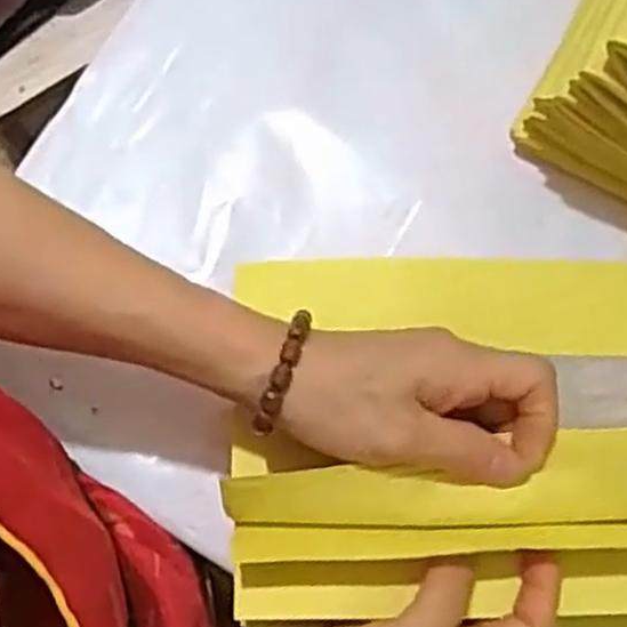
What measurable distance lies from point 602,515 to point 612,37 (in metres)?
0.199

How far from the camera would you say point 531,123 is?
466 millimetres

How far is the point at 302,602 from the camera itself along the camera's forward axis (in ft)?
1.216

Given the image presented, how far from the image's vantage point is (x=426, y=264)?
41.6 centimetres

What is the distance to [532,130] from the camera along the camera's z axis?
0.469 m

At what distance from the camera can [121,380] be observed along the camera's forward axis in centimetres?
45.9

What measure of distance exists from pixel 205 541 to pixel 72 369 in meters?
0.110

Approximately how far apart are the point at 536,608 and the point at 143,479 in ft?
0.639

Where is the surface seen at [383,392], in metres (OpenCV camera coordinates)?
(0.026, 0.029, 0.336)

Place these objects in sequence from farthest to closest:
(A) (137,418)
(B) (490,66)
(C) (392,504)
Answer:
(B) (490,66) > (A) (137,418) > (C) (392,504)

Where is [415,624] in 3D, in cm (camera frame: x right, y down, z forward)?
(3.8, 11.8, 34.1)

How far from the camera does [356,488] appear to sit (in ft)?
1.181

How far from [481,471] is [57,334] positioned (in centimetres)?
17.4

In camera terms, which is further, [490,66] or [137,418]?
[490,66]

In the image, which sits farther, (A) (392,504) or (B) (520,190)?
(B) (520,190)

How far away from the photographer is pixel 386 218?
482mm

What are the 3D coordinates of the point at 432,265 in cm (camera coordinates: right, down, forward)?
(5.4, -2.2, 41.6)

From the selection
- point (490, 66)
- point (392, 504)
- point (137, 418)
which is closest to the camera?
point (392, 504)

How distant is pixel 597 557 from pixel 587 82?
209 mm

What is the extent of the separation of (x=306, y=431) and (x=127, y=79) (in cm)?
24.9

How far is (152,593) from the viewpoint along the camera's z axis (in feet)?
1.308

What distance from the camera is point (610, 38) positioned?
387mm
